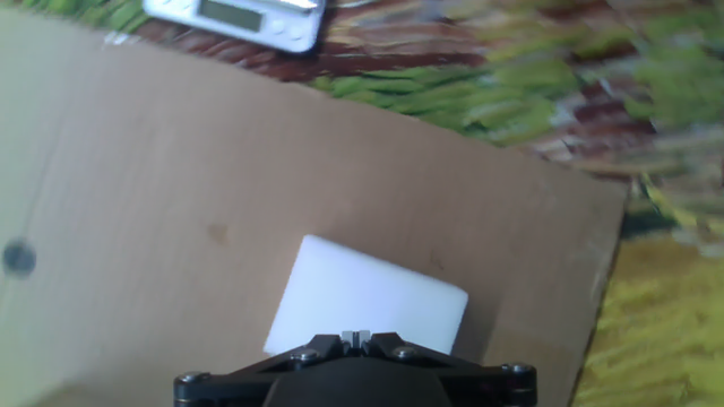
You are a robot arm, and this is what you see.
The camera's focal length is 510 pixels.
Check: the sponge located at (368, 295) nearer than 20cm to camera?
No.
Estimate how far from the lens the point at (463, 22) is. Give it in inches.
The point at (463, 22) sits about 13in away.
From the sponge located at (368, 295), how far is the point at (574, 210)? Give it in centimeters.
Straight line: 14cm.
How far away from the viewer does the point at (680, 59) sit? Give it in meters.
The point at (680, 59) sits about 0.33m away.
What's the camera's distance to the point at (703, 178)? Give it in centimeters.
33cm from the camera.
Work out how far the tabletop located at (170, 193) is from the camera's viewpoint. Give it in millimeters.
Around 317mm.
